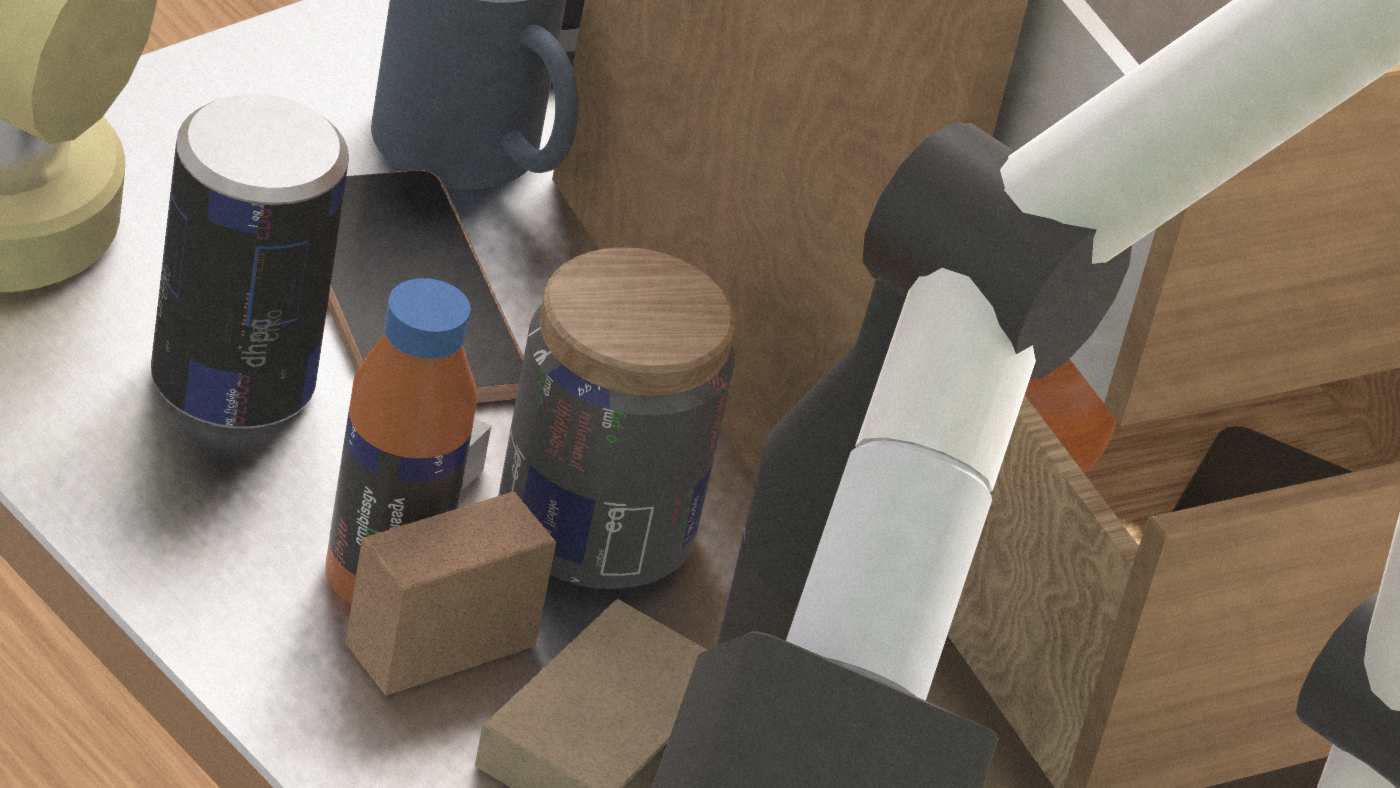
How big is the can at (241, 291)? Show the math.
Physical size ≈ 13.3 cm
Endpoints: (222, 427), (270, 95)
Apparent size = √((270 − 222)² + (427 − 95)²) = 335 px
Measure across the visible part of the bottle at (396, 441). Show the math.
Physical size ≈ 4.6 cm
Endpoints: (345, 433), (467, 454)
Apparent size = √((467 − 345)² + (454 − 433)²) = 124 px
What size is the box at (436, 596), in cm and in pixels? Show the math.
Physical size ≈ 8.0 cm
Endpoints: (348, 624), (552, 560)
Apparent size = √((552 − 348)² + (624 − 560)²) = 214 px
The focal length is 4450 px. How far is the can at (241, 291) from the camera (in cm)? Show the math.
Depth = focal length × physical size ÷ apparent size = 4450 × 13.3 ÷ 335 = 176.7 cm
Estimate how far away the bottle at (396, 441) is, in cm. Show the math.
Depth = focal length × physical size ÷ apparent size = 4450 × 4.6 ÷ 124 = 165.1 cm
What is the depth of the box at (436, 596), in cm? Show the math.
Depth = focal length × physical size ÷ apparent size = 4450 × 8.0 ÷ 214 = 166.4 cm
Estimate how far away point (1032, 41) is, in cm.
157.6
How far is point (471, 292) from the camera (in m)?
1.828
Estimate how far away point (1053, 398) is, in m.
1.724
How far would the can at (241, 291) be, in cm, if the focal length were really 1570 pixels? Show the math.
Depth = focal length × physical size ÷ apparent size = 1570 × 13.3 ÷ 335 = 62.3 cm
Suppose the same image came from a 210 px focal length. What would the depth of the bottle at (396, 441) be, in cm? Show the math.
Depth = focal length × physical size ÷ apparent size = 210 × 4.6 ÷ 124 = 7.8 cm
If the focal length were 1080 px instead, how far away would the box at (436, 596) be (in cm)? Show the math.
Depth = focal length × physical size ÷ apparent size = 1080 × 8.0 ÷ 214 = 40.4 cm
